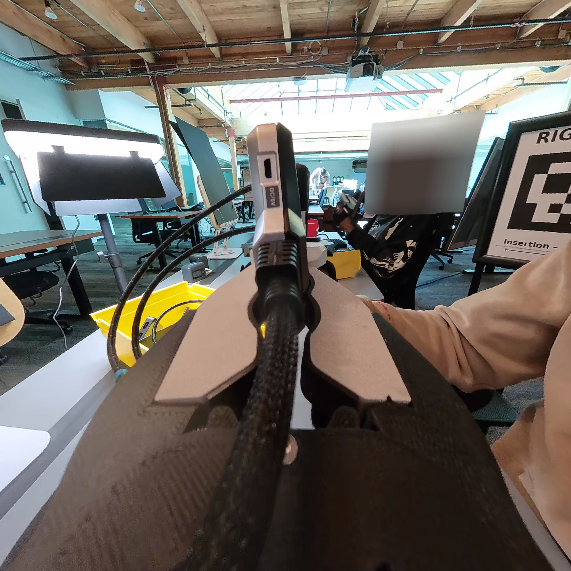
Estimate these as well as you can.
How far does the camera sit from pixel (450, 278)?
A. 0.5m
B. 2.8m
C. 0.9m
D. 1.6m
B
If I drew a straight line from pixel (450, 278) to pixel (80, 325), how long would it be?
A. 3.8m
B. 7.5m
A
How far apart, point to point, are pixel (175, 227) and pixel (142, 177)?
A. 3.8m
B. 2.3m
A
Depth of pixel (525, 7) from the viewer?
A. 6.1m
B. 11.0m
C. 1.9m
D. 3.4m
D
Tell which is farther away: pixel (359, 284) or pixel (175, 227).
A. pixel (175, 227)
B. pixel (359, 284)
A
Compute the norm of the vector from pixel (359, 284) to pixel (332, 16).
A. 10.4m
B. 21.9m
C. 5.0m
C
